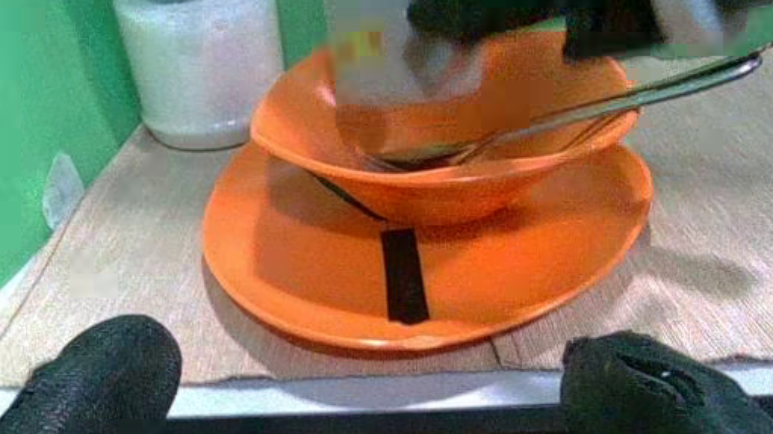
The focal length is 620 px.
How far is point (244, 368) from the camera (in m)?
0.26
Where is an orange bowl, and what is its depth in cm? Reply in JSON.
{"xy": [319, 135], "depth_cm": 34.9}
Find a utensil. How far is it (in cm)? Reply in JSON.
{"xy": [404, 158], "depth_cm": 35.0}
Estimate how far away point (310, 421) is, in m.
0.24
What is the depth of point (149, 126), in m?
0.44
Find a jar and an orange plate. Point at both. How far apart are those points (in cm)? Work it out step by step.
Jar: at (195, 9), depth ≈ 38.0 cm
Orange plate: at (289, 251), depth ≈ 30.9 cm
Offset across the image ≈ 16.7 cm
Depth offset = 38.0 − 30.9 = 7.1 cm
Straight-line distance = √(offset across the image² + depth offset²) = √(16.7² + 7.1²) = 18.1 cm
